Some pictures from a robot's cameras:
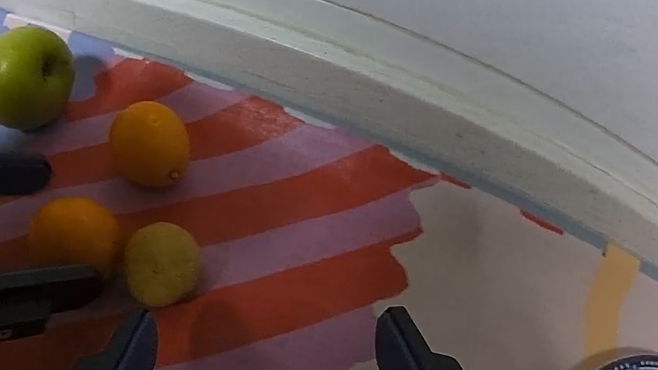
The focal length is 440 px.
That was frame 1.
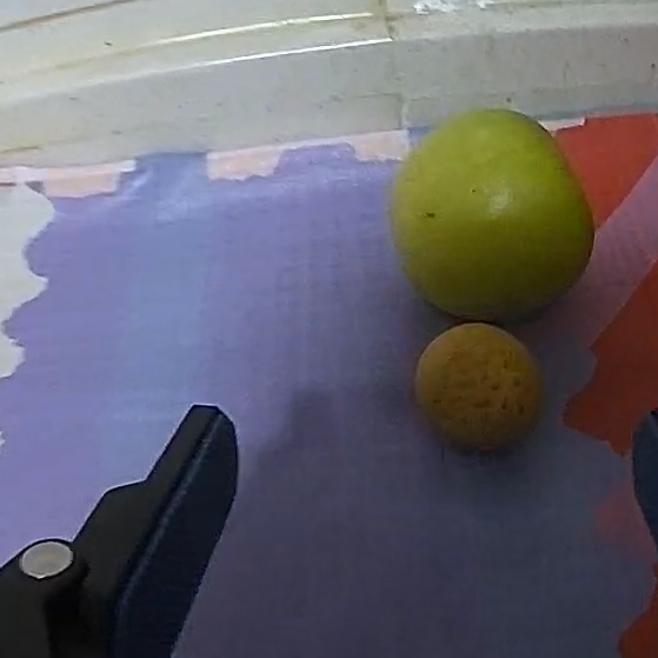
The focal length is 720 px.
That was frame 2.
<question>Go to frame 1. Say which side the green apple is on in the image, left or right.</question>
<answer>left</answer>
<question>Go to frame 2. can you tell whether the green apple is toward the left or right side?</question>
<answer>right</answer>
